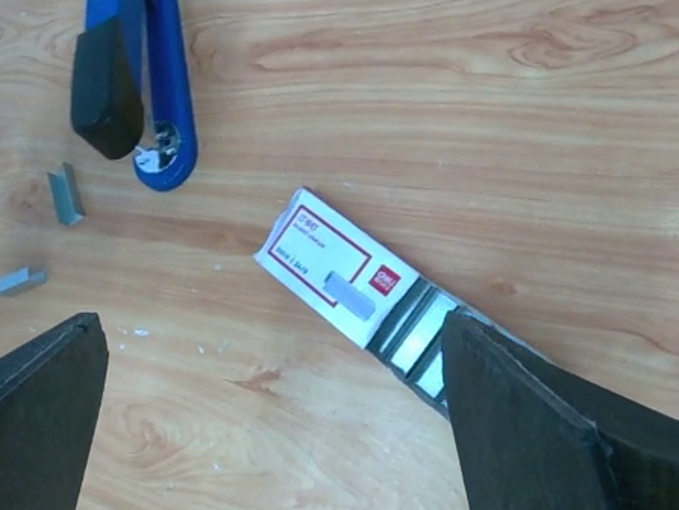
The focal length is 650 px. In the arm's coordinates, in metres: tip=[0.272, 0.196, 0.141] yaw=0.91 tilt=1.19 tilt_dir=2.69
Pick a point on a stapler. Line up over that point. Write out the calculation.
Stapler: at (129, 55)
Where the gripper would land: (408, 369)
Offset right in the image ≈ -0.115 m
Offset up in the image ≈ 0.149 m
Image right, in the arm's axes = (cos(yaw), sin(yaw)) = (cos(0.91), sin(0.91)) = (0.614, 0.790)
Image up, in the arm's axes = (-sin(yaw), cos(yaw)) = (-0.790, 0.614)
Move = offset right × image right + offset up × image up = -0.115 × (0.614, 0.790) + 0.149 × (-0.790, 0.614) = (-0.188, 0.001) m
Target = tip + move = (0.272, 0.196) + (-0.188, 0.001) = (0.084, 0.197) m
Length of the move = √((-0.188)² + 0.001²) = 0.188 m
Lined up to begin with (within 0.02 m)? 0.188 ≥ 0.02, so no
